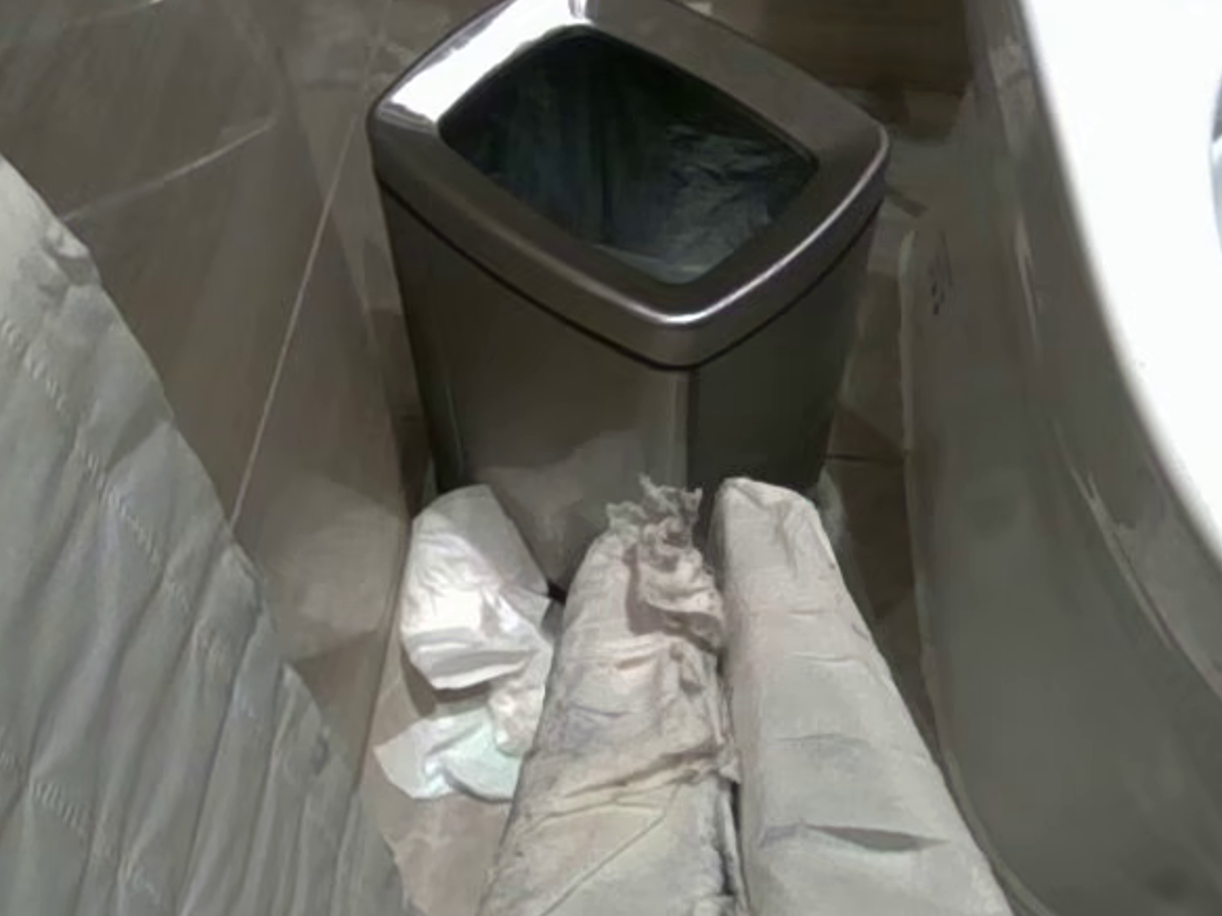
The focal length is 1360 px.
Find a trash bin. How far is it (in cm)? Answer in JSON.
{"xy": [625, 172], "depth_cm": 76.3}
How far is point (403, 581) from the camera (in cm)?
89.0
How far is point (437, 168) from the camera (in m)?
0.663
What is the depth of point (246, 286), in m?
0.571
